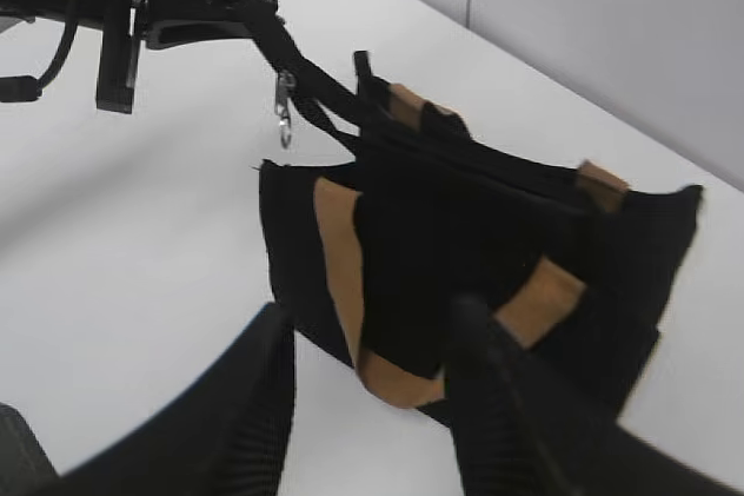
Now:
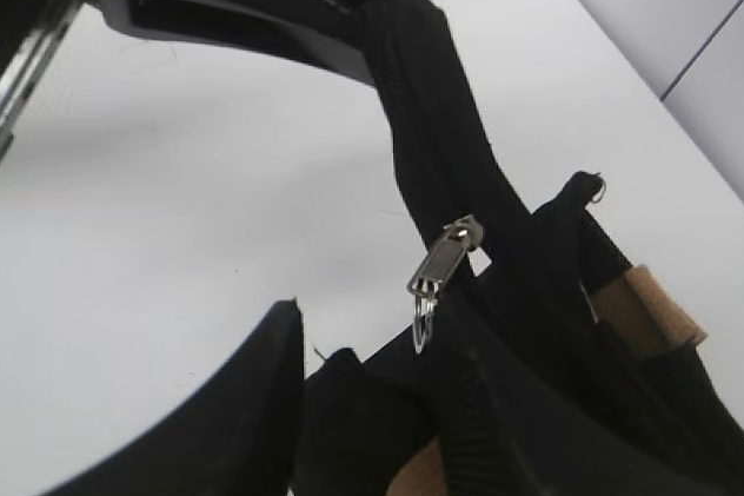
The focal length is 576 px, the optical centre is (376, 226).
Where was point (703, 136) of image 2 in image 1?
[504, 41]
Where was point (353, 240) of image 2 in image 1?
hidden
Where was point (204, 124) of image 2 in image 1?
[166, 150]
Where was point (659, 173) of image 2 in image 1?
[481, 74]
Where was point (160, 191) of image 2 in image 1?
[152, 200]
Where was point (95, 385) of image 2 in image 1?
[154, 323]
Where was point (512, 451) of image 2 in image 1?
on the gripper
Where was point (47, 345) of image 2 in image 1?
[113, 313]
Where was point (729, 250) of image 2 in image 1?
[538, 103]
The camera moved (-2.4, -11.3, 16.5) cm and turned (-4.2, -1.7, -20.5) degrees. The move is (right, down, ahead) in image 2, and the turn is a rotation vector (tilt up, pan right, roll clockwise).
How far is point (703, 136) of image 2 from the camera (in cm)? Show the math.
In image 1: (504, 41)
Lens distortion: small
Corrected for the turn = (504, 41) rotated by (4.2, 1.7, 20.5) degrees = (591, 54)
Parallax in x = 591 − 703 = -112 px
Pixels from centre = 591 − 376 = 215 px
Depth = (focal length × move right − pixels from centre × move ahead) ÷ parallax = (576 × (-2.4) − 215 × 16.5) ÷ (-112) = (-1382.4 − 3547.5) ÷ (-112) = -4929.9 ÷ (-112) = 44.0 cm
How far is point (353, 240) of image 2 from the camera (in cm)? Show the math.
In image 1: hidden, so can't triangulate
Estimated depth ≈ 38.5 cm
